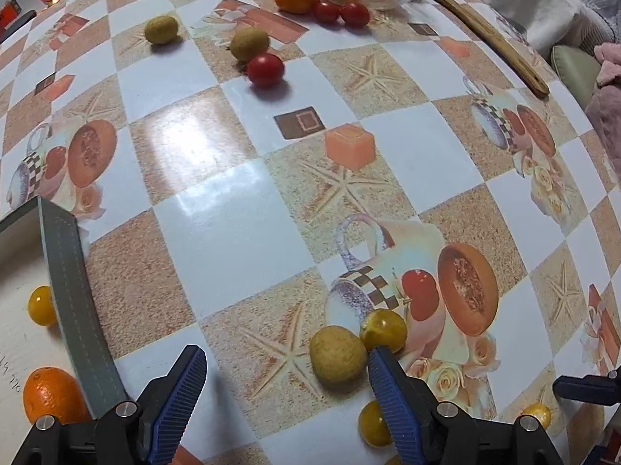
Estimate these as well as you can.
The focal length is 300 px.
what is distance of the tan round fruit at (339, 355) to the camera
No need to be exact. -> 12 cm from the camera.
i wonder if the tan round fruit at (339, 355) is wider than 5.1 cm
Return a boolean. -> false
